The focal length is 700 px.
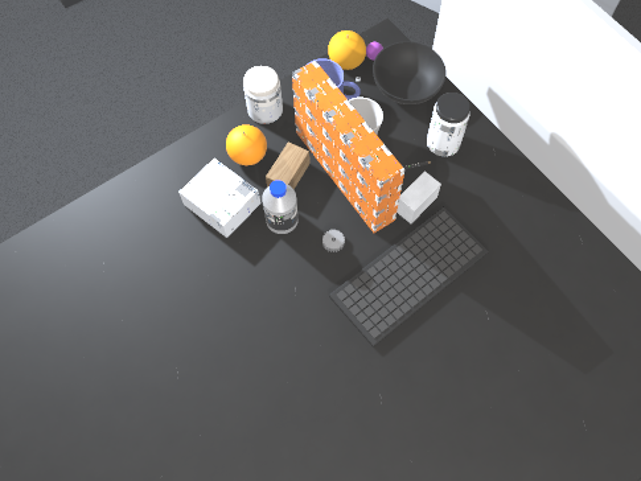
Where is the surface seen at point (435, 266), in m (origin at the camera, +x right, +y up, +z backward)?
(0.223, -0.050, -1.340)

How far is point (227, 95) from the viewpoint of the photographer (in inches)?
99.12

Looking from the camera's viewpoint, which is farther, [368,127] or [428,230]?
[428,230]

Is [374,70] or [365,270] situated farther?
[374,70]

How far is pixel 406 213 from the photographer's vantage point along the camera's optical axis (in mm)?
1378

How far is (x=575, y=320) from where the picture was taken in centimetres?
130.8

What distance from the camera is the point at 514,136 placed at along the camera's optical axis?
5.927 ft

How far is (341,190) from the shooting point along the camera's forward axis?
1428 mm

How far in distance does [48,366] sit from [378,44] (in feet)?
3.077

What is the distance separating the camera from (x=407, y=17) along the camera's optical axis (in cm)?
266.7

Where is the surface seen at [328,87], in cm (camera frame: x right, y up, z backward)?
(1.6, 28.2, -129.4)

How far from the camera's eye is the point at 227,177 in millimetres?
1384

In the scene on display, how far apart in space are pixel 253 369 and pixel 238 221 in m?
0.294

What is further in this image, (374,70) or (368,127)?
(374,70)

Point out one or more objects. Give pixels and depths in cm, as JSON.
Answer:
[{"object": "box", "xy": [346, 147], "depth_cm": 126.0}, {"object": "bottle", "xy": [280, 208], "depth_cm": 130.4}, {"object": "block", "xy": [290, 165], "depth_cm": 140.0}, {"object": "jar", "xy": [263, 94], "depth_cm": 140.8}]

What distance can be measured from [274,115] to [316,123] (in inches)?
6.66

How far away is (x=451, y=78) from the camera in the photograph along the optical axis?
1908 mm

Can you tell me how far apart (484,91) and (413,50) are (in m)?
0.353
